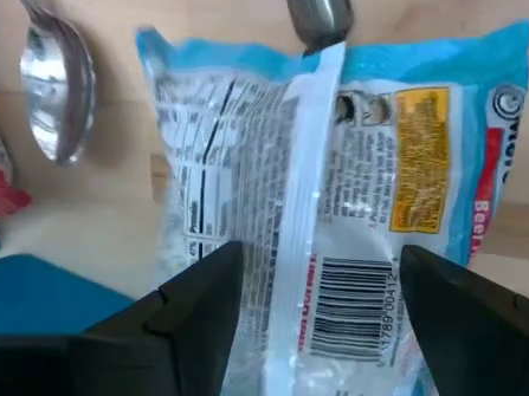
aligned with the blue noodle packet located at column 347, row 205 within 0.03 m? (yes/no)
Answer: yes
